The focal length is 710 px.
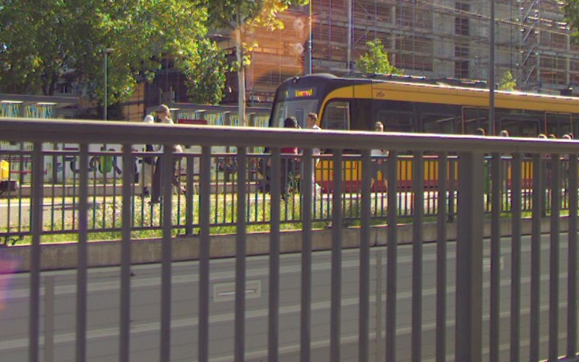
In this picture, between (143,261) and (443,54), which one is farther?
(443,54)

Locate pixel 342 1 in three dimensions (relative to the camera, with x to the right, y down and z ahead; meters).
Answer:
(4.40, -14.84, 62.50)

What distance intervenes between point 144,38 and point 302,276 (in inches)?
1291

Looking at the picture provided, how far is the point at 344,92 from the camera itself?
19.3 meters

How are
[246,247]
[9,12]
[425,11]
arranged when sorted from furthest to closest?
[425,11]
[9,12]
[246,247]

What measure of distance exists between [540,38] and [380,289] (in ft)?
255

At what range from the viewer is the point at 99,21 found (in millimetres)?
38276

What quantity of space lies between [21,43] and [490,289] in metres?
32.6

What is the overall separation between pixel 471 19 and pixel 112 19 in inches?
1744

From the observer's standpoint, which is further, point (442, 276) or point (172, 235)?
point (442, 276)

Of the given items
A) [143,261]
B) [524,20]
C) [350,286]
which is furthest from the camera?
[524,20]

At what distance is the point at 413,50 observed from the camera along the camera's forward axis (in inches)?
2626

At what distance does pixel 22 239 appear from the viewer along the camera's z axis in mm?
7636

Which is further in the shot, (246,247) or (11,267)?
(246,247)

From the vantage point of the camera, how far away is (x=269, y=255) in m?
9.45

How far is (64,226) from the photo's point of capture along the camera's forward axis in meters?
7.75

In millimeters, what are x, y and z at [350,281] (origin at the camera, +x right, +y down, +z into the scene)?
(808, 1350, 10435)

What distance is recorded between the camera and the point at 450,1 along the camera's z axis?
7131 cm

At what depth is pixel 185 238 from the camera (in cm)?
859

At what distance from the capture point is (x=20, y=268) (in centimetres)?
735

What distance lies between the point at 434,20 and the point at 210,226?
209 ft

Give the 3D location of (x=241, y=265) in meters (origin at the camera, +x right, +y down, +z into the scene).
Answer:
(-0.63, 1.02, 9.12)

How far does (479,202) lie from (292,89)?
17.3 m
